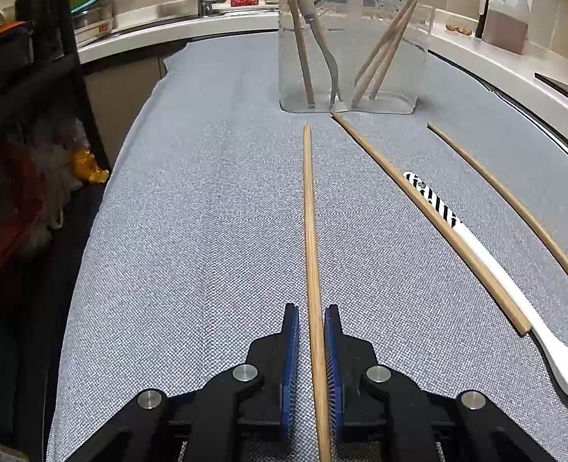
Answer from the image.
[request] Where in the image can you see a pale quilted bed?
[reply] I can't spot any pale quilted bed.
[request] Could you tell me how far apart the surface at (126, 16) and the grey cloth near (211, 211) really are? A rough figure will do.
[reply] My estimate is 1300 mm.
